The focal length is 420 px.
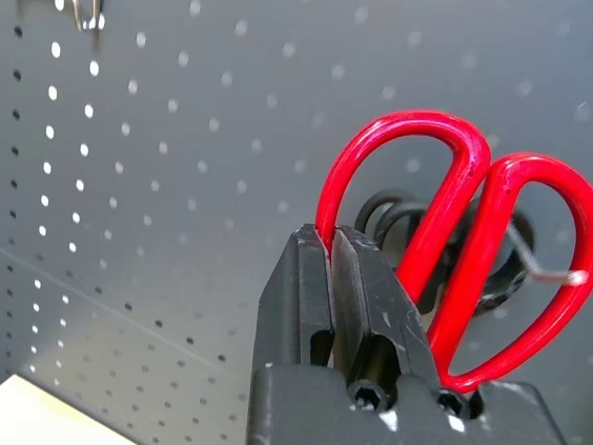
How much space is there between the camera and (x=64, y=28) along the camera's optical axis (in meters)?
0.21

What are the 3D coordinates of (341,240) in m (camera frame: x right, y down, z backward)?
(0.013, 0.005, -0.119)

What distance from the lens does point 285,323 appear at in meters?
0.08

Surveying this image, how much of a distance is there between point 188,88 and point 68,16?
0.237ft

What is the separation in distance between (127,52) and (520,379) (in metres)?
0.26

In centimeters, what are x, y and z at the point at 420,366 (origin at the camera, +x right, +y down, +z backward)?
(2.2, 2.5, -7.3)

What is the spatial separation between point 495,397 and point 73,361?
344 millimetres

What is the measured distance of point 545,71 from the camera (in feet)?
0.51

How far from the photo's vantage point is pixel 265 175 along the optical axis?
211 millimetres

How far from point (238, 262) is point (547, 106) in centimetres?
16.7

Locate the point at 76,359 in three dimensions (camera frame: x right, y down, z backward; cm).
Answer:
(-17.2, 10.7, -32.5)

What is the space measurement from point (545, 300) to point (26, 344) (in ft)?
1.21

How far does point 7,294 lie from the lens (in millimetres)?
320

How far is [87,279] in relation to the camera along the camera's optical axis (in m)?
0.28

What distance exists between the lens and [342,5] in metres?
0.17

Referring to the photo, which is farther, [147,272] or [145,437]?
[145,437]

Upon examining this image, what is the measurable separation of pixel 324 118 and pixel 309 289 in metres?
0.12

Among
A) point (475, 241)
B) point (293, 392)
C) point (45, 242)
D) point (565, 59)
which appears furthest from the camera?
point (45, 242)

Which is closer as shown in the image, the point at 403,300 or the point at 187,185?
the point at 403,300

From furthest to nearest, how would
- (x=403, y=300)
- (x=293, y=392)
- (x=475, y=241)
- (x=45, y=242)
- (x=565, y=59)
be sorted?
1. (x=45, y=242)
2. (x=565, y=59)
3. (x=475, y=241)
4. (x=403, y=300)
5. (x=293, y=392)

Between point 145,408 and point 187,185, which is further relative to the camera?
point 145,408

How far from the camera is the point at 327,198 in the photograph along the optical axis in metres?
0.12

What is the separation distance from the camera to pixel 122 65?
0.693 feet
